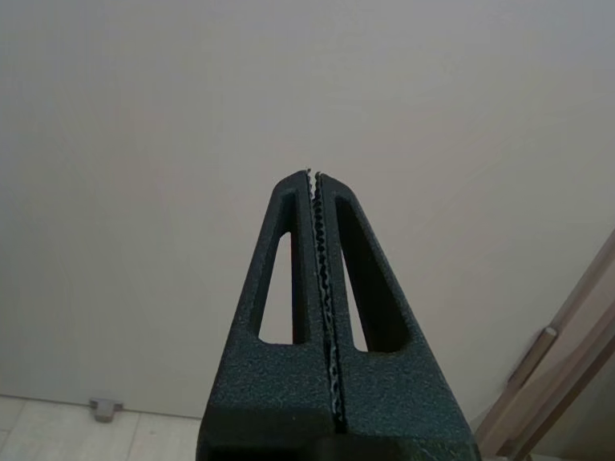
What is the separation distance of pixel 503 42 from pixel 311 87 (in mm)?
175

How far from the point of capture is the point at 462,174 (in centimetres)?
56.2

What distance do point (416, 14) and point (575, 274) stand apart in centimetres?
38.6

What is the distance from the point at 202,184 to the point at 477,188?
296mm

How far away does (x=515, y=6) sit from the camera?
1.499ft

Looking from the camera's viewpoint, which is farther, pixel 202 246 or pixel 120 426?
pixel 120 426

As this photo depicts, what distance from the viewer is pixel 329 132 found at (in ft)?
1.73

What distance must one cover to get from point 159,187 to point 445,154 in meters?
0.31

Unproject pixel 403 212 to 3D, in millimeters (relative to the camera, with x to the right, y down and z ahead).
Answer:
(104, -21, 590)

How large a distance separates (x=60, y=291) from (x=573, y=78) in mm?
630

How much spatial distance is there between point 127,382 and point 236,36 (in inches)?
22.29

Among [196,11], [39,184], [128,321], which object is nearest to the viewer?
[196,11]

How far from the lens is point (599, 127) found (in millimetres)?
533

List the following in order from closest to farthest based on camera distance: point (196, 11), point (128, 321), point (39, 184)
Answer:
point (196, 11) < point (39, 184) < point (128, 321)

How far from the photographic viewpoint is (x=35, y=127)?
511 millimetres

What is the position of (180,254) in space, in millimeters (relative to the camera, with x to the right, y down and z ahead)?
(-156, 29, 622)

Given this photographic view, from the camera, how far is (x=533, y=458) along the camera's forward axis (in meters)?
0.89

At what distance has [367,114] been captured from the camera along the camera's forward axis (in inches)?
20.27

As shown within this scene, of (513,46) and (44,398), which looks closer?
(513,46)

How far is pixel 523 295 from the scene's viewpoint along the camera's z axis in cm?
67.8

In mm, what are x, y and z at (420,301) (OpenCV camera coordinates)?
(141, 90, 685)

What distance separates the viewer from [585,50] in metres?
0.48
